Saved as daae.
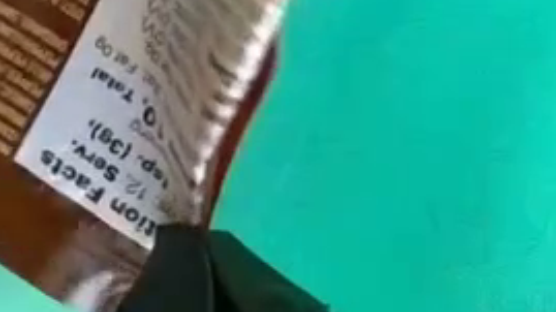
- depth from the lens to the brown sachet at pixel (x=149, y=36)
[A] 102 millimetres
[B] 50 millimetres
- A
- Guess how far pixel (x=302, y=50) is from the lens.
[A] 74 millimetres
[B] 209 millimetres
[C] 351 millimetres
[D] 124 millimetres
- D
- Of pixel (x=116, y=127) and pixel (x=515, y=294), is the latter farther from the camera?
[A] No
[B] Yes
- B
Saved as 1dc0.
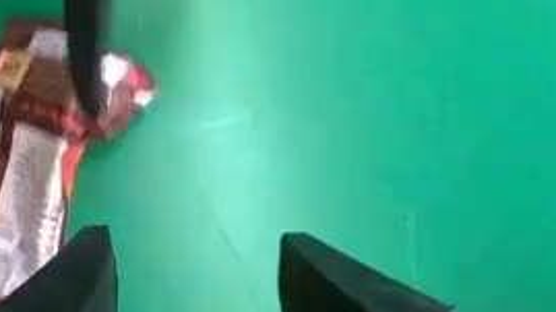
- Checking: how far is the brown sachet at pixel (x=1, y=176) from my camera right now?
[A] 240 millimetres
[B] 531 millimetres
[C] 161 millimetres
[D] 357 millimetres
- A
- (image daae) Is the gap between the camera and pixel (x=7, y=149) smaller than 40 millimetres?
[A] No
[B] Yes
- A
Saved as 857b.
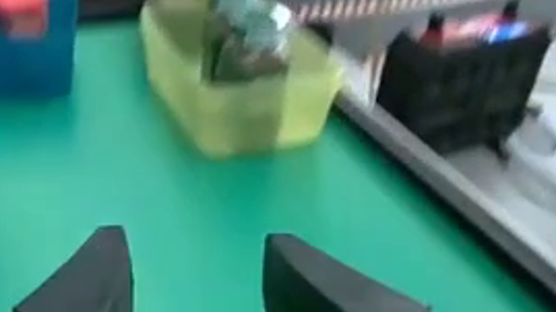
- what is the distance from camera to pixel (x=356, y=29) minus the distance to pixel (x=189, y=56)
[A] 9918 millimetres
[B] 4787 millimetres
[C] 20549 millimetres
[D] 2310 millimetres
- D
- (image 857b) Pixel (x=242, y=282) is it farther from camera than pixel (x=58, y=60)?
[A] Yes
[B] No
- B
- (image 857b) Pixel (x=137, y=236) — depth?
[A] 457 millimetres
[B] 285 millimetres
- A
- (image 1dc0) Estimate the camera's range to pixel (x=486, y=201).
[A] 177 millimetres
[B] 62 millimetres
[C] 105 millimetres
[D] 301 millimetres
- D
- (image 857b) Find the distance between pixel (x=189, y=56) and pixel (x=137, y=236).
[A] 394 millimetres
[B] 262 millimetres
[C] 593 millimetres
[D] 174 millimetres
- B
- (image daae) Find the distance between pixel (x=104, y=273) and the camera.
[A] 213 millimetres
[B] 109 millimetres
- B
